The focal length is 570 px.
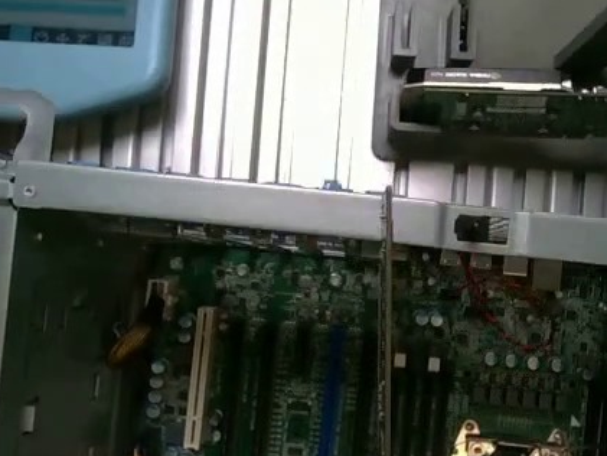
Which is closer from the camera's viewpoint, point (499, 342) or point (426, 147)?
point (499, 342)

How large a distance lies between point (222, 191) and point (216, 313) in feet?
0.52

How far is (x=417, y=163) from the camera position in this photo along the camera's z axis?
0.38 metres

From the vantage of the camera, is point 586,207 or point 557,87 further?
point 586,207

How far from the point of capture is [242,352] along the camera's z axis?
35.5 cm

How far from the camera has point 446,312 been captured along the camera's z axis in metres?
0.35

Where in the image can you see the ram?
(384, 339)

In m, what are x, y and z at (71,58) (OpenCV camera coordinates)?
(-0.139, -0.101, 0.354)

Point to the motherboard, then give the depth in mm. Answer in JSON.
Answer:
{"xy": [299, 413], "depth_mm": 353}

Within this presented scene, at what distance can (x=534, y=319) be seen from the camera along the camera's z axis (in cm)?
34.6

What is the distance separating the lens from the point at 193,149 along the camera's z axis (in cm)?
39.0

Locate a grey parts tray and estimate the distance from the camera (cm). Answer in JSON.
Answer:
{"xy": [528, 36], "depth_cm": 37.1}

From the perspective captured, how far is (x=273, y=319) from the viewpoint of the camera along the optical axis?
35.8 cm

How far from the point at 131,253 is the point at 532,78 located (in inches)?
9.56

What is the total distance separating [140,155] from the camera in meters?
0.39

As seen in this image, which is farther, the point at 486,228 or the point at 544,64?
the point at 544,64

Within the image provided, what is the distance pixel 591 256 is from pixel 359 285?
0.17 metres

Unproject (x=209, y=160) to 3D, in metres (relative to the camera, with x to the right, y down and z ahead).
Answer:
(-0.062, -0.045, 0.388)

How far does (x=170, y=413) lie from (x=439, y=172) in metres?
0.23

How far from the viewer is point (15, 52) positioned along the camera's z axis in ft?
1.17
